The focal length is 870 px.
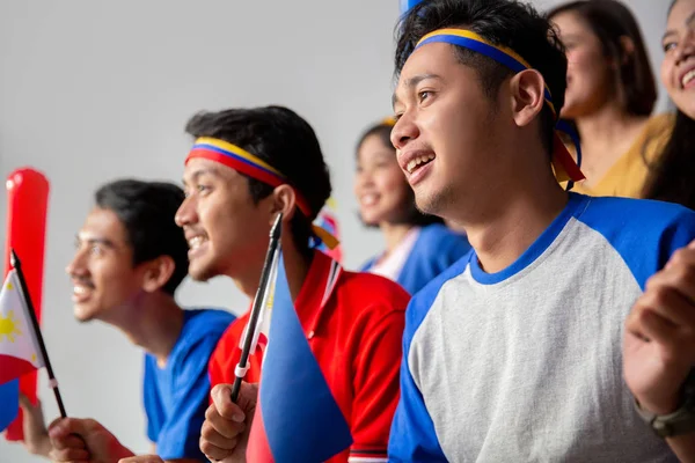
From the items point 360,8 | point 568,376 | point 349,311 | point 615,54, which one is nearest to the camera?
point 568,376

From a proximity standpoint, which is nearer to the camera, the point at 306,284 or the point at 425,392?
the point at 425,392

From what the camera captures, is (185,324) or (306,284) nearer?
(306,284)

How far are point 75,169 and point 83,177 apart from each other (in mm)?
45

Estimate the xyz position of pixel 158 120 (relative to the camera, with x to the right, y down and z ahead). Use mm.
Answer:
(-743, -434, 3410)

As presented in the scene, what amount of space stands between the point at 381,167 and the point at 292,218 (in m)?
1.03

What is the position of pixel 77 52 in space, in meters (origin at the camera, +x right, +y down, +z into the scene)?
(-1.07, -0.71, 3.42)

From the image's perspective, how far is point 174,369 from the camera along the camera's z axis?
6.26 ft

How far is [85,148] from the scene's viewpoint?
11.2 feet

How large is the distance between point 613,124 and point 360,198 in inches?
39.2

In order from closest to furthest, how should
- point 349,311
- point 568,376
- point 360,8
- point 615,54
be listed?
point 568,376 → point 349,311 → point 615,54 → point 360,8

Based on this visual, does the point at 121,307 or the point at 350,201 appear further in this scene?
the point at 350,201

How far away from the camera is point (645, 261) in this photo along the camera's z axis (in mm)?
1019

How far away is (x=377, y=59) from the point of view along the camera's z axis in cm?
322

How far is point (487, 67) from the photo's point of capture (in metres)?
1.21

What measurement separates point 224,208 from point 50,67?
2.09 metres

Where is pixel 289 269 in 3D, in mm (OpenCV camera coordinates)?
(-112, 72, 1667)

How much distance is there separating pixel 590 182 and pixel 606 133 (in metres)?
0.11

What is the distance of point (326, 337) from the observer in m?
1.53

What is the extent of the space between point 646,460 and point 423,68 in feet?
1.94

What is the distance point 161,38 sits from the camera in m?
3.41

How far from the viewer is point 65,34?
3.43 metres

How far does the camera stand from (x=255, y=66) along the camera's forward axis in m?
3.34
